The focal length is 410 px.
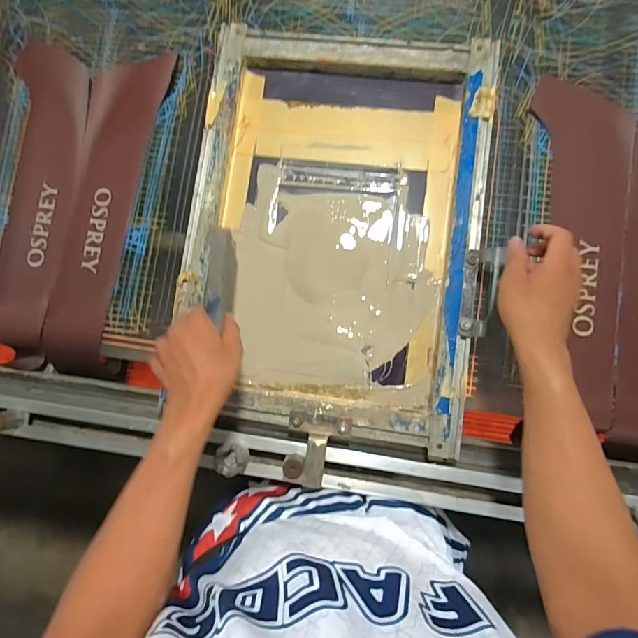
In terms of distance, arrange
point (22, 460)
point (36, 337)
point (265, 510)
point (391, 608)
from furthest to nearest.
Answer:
1. point (22, 460)
2. point (36, 337)
3. point (265, 510)
4. point (391, 608)

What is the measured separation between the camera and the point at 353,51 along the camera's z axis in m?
0.574

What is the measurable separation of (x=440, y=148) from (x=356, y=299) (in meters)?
0.245

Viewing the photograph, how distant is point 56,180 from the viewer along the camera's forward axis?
0.623m

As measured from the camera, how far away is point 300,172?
587 mm

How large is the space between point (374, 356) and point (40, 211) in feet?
1.798

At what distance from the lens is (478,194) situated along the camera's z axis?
21.15 inches

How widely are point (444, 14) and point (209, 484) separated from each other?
88.0 cm

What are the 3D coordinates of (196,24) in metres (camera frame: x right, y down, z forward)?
(-0.193, -0.465, 0.635)

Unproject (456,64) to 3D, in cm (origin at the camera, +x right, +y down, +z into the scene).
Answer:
(19.0, -35.1, 55.3)

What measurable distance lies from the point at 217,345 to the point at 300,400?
149 mm

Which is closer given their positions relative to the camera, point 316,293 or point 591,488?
point 591,488

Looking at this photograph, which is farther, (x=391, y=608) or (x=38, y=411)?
(x=38, y=411)

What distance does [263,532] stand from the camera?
0.397 metres

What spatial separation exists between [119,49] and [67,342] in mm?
466

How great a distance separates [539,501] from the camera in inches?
13.99

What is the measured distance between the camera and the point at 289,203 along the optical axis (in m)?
0.582

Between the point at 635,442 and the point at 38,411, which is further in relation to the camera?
the point at 38,411

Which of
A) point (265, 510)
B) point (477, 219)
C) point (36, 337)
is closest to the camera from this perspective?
point (265, 510)

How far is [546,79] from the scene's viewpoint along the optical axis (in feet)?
1.856

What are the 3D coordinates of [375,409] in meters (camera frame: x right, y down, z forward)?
(0.073, 0.116, 0.524)

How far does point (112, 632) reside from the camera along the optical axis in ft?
1.026

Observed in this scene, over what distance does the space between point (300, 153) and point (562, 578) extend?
0.565 meters
